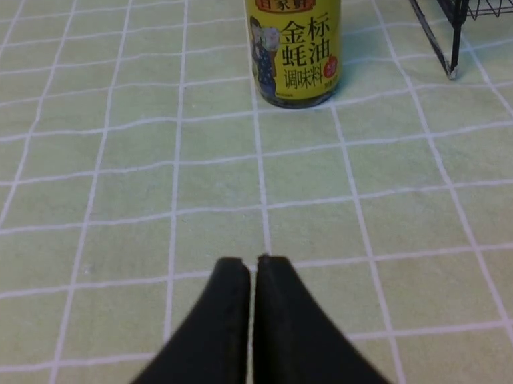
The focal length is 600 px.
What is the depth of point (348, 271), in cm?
28.0
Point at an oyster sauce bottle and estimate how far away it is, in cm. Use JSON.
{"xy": [295, 37], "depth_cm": 33.6}
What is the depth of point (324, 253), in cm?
28.9
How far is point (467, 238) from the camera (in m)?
0.286
